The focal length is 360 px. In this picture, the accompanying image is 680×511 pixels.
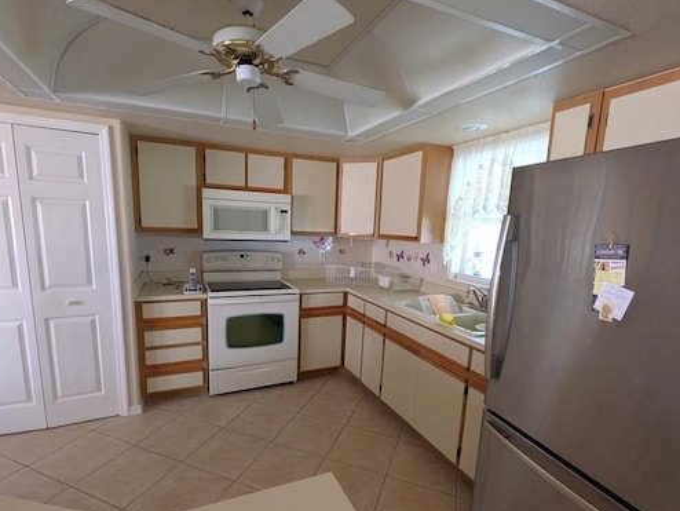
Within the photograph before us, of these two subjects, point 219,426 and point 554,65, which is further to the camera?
point 219,426

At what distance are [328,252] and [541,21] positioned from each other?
2.80 m

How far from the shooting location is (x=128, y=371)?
2582 mm

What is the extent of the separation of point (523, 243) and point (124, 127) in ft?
8.53

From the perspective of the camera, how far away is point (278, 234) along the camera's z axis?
127 inches

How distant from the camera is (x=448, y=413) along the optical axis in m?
2.09

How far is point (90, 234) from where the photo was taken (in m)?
2.40

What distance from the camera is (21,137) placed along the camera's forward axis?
7.20 feet

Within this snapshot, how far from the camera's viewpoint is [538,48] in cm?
146

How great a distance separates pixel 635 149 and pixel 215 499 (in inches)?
92.4

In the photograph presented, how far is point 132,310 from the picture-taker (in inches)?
102

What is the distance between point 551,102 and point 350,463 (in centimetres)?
232

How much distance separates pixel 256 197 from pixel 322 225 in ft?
2.32

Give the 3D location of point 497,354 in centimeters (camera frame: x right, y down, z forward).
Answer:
(66, 42, 150)

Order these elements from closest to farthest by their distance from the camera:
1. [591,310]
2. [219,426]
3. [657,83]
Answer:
[591,310] → [657,83] → [219,426]

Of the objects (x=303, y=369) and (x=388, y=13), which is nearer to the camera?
(x=388, y=13)

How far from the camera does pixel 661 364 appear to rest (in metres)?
1.00

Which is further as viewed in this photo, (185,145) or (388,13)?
(185,145)

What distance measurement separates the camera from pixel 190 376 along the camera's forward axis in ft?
9.35

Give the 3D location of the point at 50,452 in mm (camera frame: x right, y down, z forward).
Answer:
(-1837, 1250, 2137)

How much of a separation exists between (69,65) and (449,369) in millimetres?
2672

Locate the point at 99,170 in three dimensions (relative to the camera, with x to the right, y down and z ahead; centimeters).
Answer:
(-160, -55, 240)

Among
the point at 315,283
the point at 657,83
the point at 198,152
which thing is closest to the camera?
the point at 657,83
